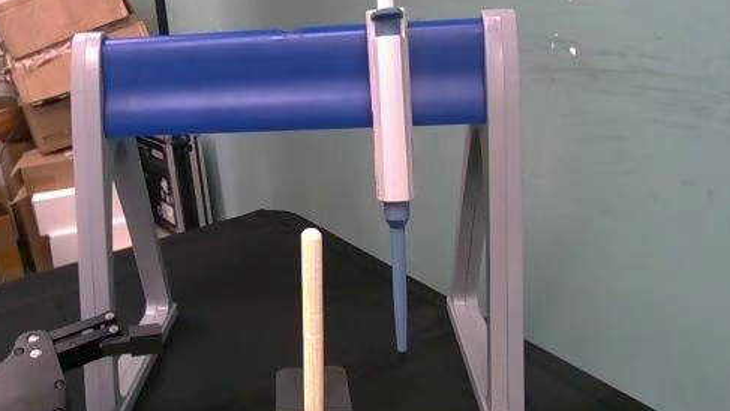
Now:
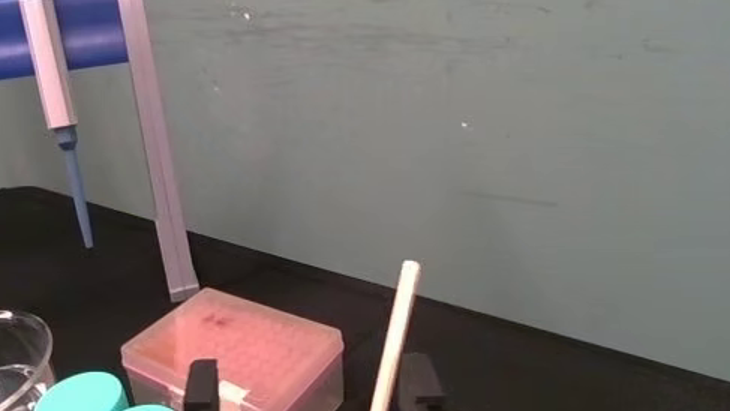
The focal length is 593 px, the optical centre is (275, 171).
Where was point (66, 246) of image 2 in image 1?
[340, 306]
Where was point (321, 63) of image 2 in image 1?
[676, 123]
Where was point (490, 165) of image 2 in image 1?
out of view
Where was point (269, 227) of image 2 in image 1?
[547, 301]
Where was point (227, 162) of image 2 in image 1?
hidden
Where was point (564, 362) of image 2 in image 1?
out of view
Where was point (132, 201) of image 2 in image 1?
[376, 231]
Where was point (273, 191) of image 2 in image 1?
[563, 262]
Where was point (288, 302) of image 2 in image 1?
out of view
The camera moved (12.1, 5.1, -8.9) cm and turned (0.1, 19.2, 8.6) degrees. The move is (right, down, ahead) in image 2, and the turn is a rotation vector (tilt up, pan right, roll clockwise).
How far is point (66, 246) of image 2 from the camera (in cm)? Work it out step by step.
Same point in image 1: (340, 306)
Lens distortion: small
Corrected for the turn = (340, 306) rotated by (-0.1, -19.2, -8.6) degrees = (160, 313)
Parallax in x = 160 − 66 = 94 px
Pixels from centre = 160 − 275 = -115 px
Depth = (focal length × move right − pixels from centre × move ahead) ÷ parallax = (593 × 12.1 − (-115) × (-8.9)) ÷ 94 = (7175.3 − 1023.5) ÷ 94 = 6151.8 ÷ 94 = 65.4 cm
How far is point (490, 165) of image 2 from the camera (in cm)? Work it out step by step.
Same point in image 1: out of view, so can't triangulate
Depth ≈ 70.2 cm
